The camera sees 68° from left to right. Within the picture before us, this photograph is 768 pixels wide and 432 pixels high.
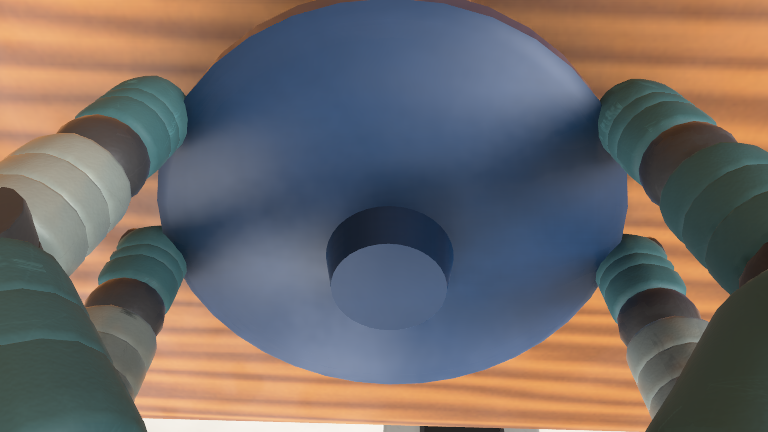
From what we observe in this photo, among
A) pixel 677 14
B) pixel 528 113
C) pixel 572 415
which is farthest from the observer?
pixel 572 415

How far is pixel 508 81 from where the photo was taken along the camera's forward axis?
106mm

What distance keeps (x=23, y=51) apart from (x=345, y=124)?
9.6 cm

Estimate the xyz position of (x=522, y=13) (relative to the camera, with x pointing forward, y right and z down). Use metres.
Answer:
(0.137, 0.034, -0.049)

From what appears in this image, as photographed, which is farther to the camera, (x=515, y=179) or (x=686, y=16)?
(x=686, y=16)

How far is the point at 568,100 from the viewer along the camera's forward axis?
0.356ft

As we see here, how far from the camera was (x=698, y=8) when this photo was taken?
136mm

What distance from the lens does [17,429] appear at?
0.150 ft

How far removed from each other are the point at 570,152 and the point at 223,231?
0.076 m

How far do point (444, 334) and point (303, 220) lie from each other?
0.157ft

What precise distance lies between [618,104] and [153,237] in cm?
10.3

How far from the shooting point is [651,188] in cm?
9.7

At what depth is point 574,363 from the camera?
0.211 m

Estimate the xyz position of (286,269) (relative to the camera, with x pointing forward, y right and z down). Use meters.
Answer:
(0.129, -0.022, 0.012)

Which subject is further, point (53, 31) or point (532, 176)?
point (53, 31)

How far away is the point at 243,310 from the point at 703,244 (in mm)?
102

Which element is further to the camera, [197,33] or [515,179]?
[197,33]

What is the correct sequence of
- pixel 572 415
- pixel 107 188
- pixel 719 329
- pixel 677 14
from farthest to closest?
pixel 572 415
pixel 677 14
pixel 107 188
pixel 719 329

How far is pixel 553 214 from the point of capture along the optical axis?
0.398 feet

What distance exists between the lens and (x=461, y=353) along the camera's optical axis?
14.8cm

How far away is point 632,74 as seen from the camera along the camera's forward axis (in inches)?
5.73

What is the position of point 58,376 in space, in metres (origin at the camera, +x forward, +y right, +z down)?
(0.051, -0.029, 0.014)

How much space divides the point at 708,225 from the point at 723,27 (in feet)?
0.268
